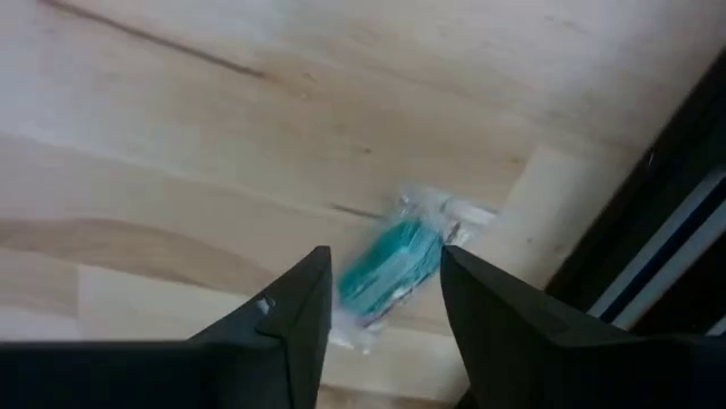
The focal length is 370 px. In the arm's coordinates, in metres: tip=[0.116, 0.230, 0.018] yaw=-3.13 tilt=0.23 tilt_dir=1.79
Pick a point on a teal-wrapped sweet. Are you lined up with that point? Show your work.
Teal-wrapped sweet: at (386, 269)
Spot straight below the gripper: (388, 212)
Error right in the picture ~ 0.000 m
Error up in the picture ~ -0.024 m
Picture right, in the arm's axes = (cos(yaw), sin(yaw)) = (cos(-3.13), sin(-3.13)) = (-1.000, -0.012)
Picture up, in the arm's axes = (-sin(yaw), cos(yaw)) = (0.012, -1.000)
Move = error right * picture right + error up * picture up = 0.000 * (-1.000, -0.012) + (-0.024) * (0.012, -1.000) = (0.000, 0.024) m
Target = tip + move = (0.116, 0.230) + (0.000, 0.024) = (0.116, 0.254) m
Length of the move = sqrt(0.000**2 + 0.024**2) = 0.024 m
Lined up (within 0.02 m)? 0.024 >= 0.02, so no
